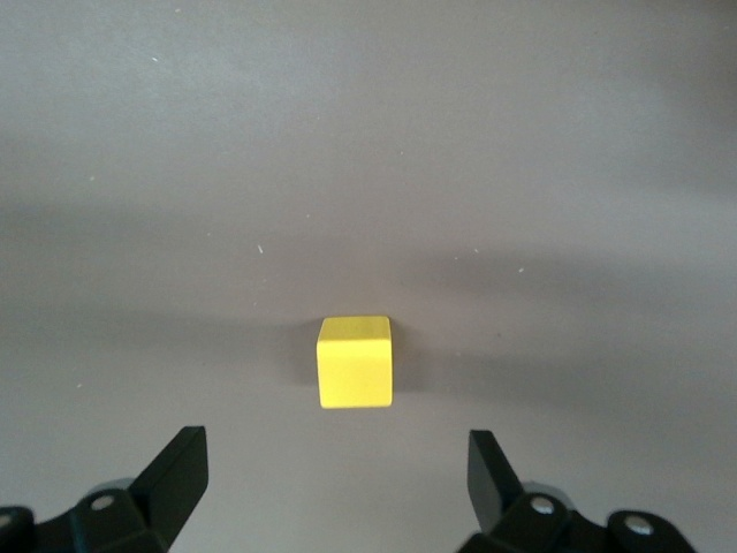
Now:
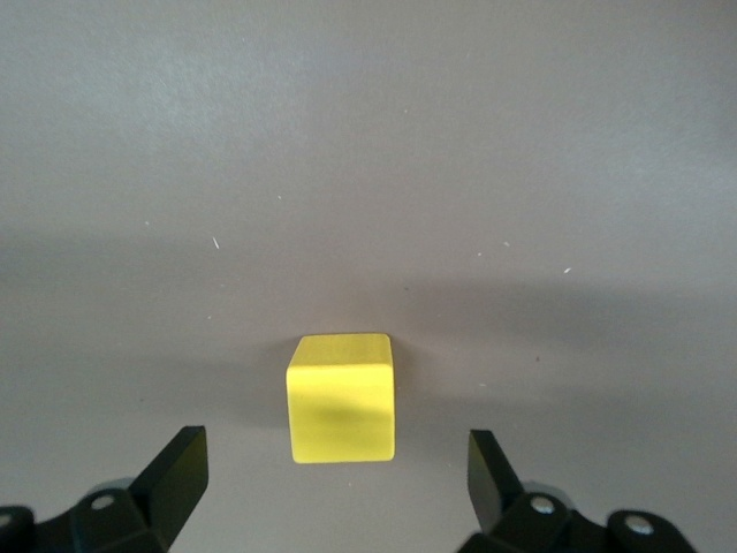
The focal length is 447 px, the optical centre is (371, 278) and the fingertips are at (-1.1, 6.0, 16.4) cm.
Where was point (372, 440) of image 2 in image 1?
[376, 393]
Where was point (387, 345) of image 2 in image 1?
[387, 325]
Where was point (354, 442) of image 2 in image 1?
[363, 395]
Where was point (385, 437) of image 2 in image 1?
[385, 391]
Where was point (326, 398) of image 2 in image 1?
[343, 364]
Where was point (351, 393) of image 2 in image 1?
[361, 361]
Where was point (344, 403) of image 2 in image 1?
[356, 369]
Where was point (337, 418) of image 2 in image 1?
[352, 378]
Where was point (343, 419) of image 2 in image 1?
[356, 378]
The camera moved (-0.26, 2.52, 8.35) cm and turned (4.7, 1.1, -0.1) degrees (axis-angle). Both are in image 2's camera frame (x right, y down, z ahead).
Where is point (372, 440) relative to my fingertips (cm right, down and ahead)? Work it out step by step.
Match in image 1: (376, 393)
Lens distortion: small
Without the rotation = (376, 393) rotated by (-4.7, -1.1, 0.1) degrees = (367, 433)
Shift in y = 433 - 440 = -7 px, too small to triangulate
Depth: about 20.8 cm
Right of the camera = (x - centre x) * depth / focal length = (372 - 371) * 20.8 / 447 = 0.0 cm
Down from the camera = (y - centre y) * depth / focal length = (440 - 278) * 20.8 / 447 = 7.5 cm
Offset = (right, down, depth) - fingertips = (0.0, 7.5, 20.8) - (-1.1, 6.0, 16.4) = (1.1, 1.5, 4.4) cm
Would the fingertips close on that exact spot? no
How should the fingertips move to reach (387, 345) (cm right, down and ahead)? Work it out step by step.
Match in image 1: (387, 325)
Lens distortion: small, but the shift is too small to rely on once the turn is undone
Depth: about 23.1 cm
Right of the camera = (x - centre x) * depth / focal length = (387 - 371) * 23.1 / 447 = 0.8 cm
Down from the camera = (y - centre y) * depth / focal length = (345 - 278) * 23.1 / 447 = 3.5 cm
Offset = (right, down, depth) - fingertips = (0.8, 3.5, 23.1) - (-1.1, 6.0, 16.4) = (1.9, -2.5, 6.7) cm
Would the fingertips close on that exact spot? no
